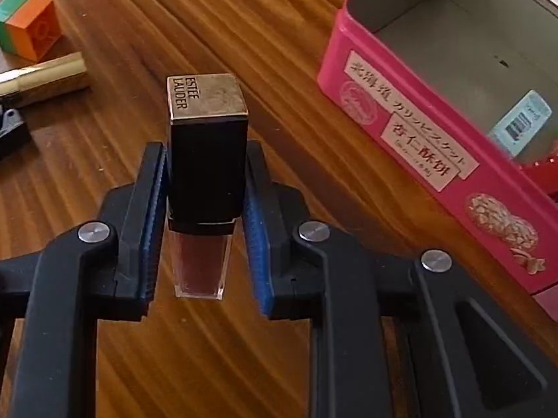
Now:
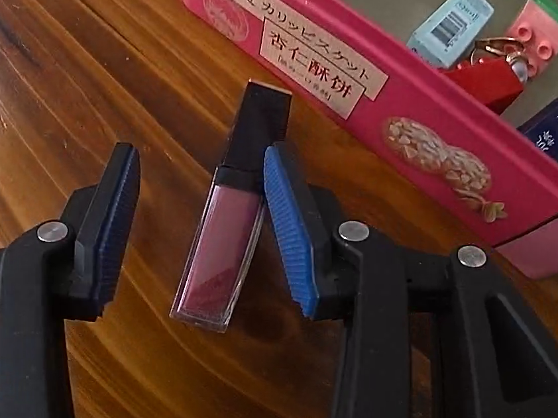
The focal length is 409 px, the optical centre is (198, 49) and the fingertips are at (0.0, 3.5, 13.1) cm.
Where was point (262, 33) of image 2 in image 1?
[387, 122]
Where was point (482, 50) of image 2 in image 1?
[546, 149]
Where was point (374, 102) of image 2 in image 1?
[464, 181]
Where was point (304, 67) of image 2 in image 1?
[415, 151]
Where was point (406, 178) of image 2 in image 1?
[476, 238]
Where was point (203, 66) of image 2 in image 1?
[338, 144]
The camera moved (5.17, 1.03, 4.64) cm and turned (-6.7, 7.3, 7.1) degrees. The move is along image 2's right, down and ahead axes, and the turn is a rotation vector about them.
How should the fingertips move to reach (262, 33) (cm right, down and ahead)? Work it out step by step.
In image 1: (387, 122)
Lens distortion: too large to triangulate
Estimated depth ≈ 17.0 cm
Right of the camera = (x - centre x) × depth / focal length = (262 - 198) × 17.0 / 409 = 2.7 cm
Down from the camera = (y - centre y) × depth / focal length = (33 - 49) × 17.0 / 409 = -0.7 cm
From the fingertips = (right, down, depth) - fingertips = (2.7, -0.7, 17.0) - (0.0, 3.5, 13.1) = (2.7, -4.2, 3.9) cm
Is that point where the fingertips would close? no
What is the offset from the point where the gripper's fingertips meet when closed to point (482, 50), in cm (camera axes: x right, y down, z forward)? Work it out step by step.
In image 1: (546, 149)
Lens distortion: too large to triangulate
Estimated depth ≈ 17.2 cm
Right of the camera ≈ 14.5 cm
Down from the camera ≈ 0.1 cm
From the fingertips = (right, down, depth) - fingertips = (14.5, 0.1, 17.2) - (0.0, 3.5, 13.1) = (14.5, -3.4, 4.1) cm
Is that point where the fingertips would close? no
